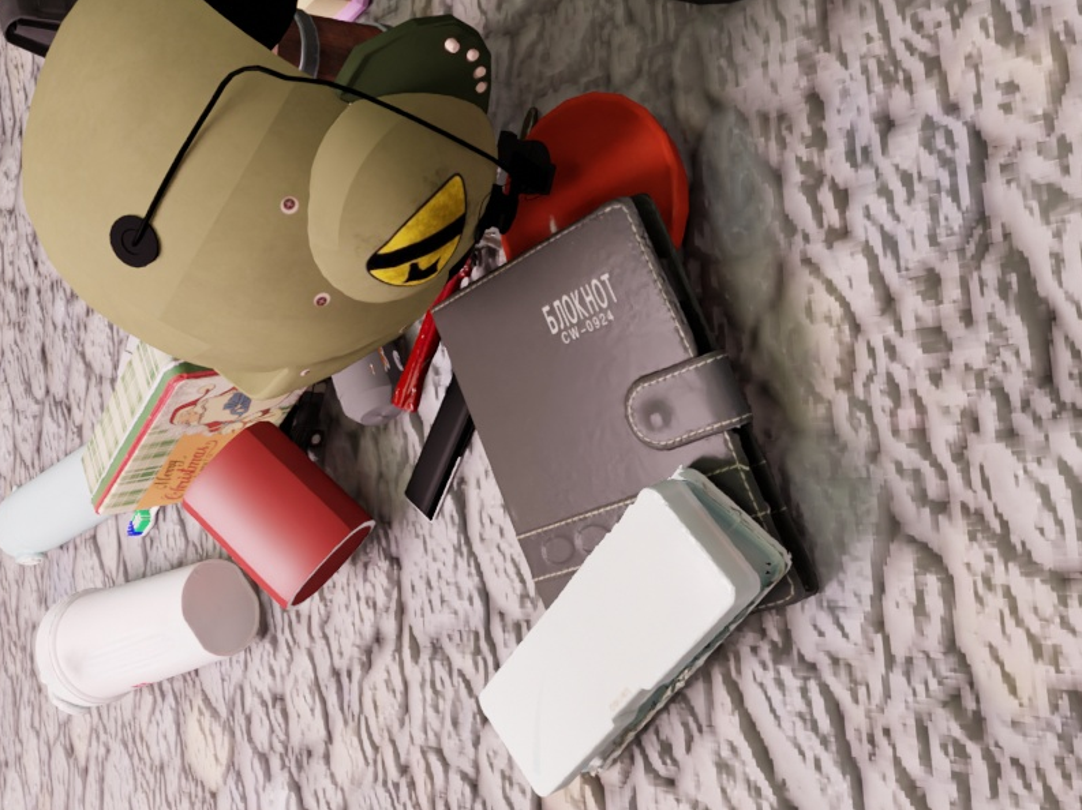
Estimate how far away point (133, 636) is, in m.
0.928
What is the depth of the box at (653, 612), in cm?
61.9
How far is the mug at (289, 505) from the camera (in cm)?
83.1
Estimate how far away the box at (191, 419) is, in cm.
84.4
